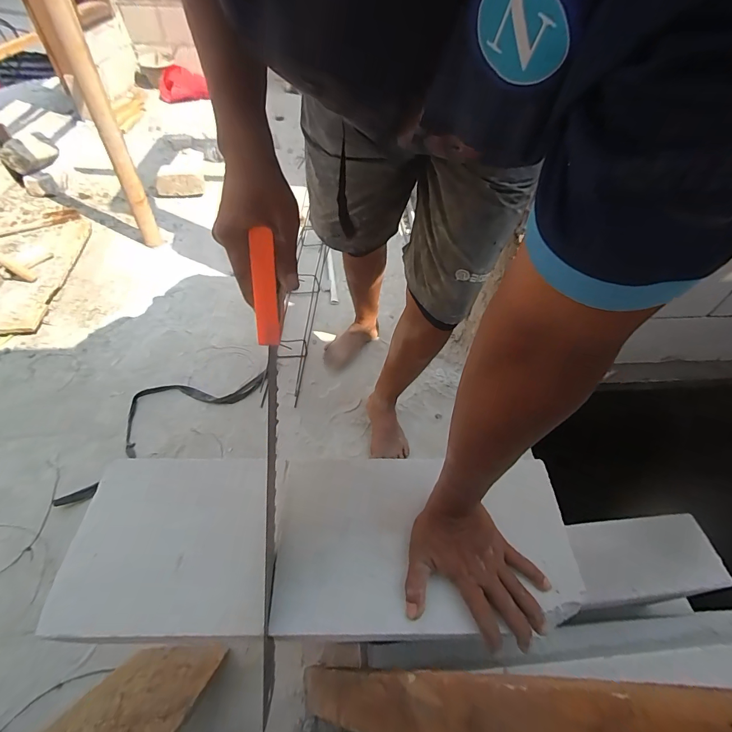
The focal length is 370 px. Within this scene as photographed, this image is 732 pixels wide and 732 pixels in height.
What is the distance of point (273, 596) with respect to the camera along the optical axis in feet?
1.364

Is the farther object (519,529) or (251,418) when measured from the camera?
(251,418)

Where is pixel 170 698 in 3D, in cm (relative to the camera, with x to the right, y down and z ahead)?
(-28.4, 48.3, 54.2)

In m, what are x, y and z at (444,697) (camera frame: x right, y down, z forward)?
(0.062, 0.262, 0.295)

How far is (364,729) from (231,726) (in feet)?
1.215

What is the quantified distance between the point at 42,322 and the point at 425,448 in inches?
51.92

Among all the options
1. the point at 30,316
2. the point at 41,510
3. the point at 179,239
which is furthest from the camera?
the point at 179,239

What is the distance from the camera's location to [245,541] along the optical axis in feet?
1.520

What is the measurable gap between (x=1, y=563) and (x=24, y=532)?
6.5 cm

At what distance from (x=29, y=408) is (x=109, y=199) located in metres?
1.238

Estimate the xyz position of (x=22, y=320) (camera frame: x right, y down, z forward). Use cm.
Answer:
(-111.3, -14.6, 120.7)

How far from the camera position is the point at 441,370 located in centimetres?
115.6

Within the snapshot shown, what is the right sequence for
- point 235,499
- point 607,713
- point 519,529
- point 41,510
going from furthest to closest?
point 41,510 > point 519,529 > point 235,499 > point 607,713

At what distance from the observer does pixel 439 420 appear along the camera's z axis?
3.472ft

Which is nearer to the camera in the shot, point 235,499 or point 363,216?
point 235,499

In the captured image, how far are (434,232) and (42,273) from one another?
151.5 cm

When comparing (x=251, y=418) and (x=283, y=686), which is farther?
(x=251, y=418)

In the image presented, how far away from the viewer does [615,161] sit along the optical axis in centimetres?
15.6

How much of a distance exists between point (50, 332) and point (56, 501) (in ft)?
2.171

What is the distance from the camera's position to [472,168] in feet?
1.656

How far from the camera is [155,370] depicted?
1.141 m

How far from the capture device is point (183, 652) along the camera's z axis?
2.318ft

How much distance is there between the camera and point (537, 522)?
0.522 m
